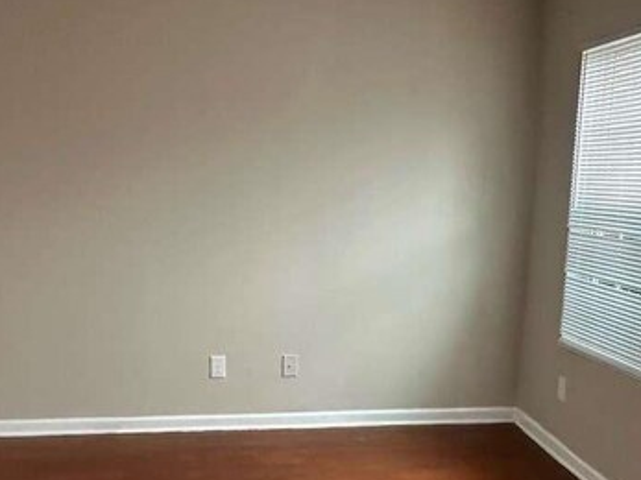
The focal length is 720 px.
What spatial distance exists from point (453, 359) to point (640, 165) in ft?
5.12

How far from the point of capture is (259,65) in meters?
3.82

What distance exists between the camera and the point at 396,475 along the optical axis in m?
3.35

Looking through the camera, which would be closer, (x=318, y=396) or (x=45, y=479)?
(x=45, y=479)

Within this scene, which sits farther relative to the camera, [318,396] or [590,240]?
[318,396]

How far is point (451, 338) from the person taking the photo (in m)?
4.07

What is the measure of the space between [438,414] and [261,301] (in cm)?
122

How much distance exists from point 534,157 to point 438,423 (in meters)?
1.59

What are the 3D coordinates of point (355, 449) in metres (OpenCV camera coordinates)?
(0.18, 1.10, 3.68)

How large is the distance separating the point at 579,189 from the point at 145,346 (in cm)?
236

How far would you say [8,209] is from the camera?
369cm

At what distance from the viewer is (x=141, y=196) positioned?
3778 millimetres

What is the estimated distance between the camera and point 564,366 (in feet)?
11.8

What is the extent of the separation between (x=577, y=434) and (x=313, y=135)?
2.02 m

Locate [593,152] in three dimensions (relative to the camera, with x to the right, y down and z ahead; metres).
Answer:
(1.28, -0.40, 3.43)

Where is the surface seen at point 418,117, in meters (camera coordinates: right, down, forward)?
(0.52, -0.65, 3.94)

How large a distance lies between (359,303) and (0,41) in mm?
2238

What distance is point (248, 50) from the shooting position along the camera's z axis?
12.5 feet

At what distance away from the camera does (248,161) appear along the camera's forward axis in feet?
12.6

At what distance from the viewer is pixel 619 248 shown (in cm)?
313

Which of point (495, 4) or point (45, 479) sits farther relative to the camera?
point (495, 4)
